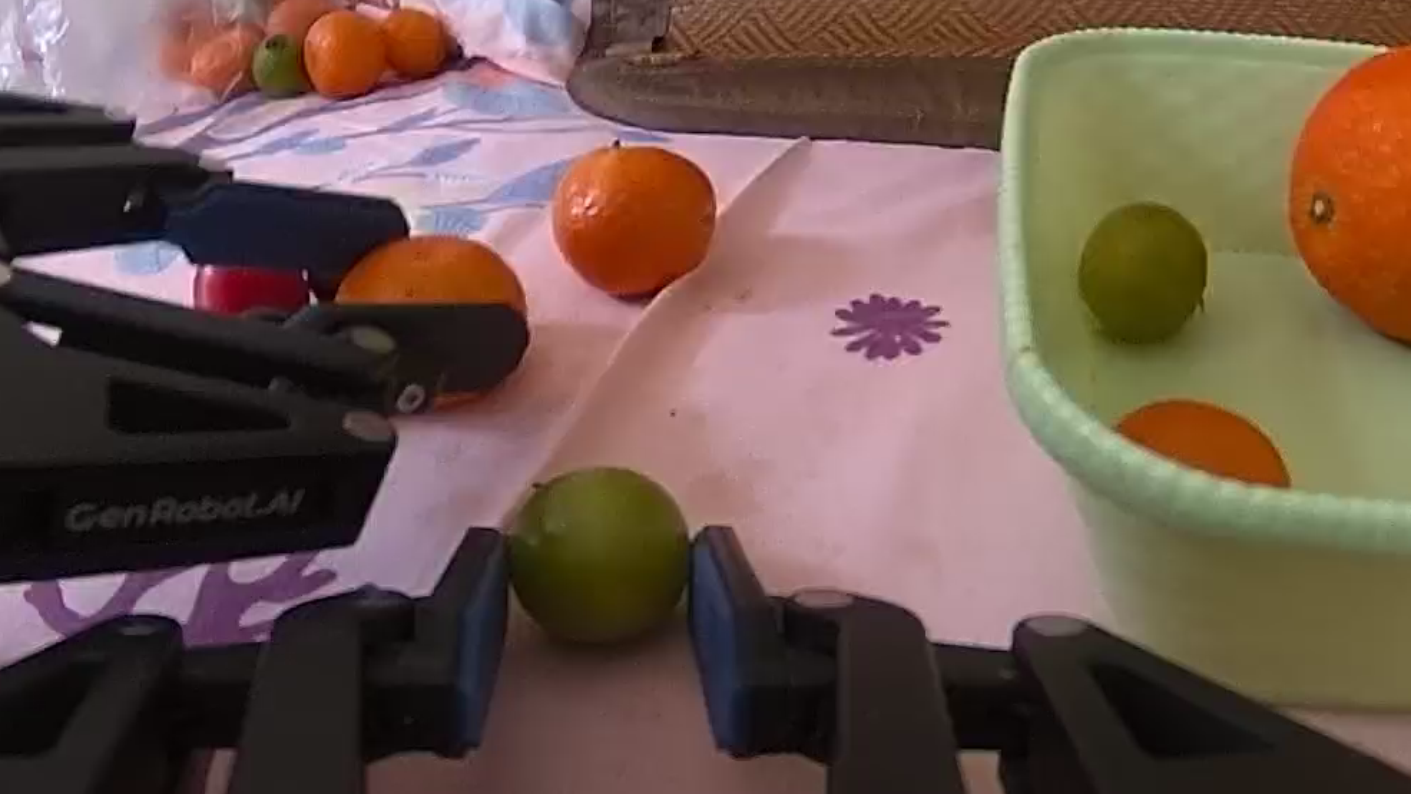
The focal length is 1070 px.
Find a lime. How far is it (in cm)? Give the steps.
Location: (598, 548)
Endpoints: (598, 467), (598, 644)
Size in pixels = 644 - 467 = 177 px
Actual size ≈ 2.4 cm
Distance = focal length · actual size / size in pixels = 1070 · 2.4 / 177 = 14.5 cm
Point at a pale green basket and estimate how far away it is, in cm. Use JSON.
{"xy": [1370, 586], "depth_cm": 9.8}
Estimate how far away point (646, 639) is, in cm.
16.1
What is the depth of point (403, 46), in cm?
44.9
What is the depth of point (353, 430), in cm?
14.2
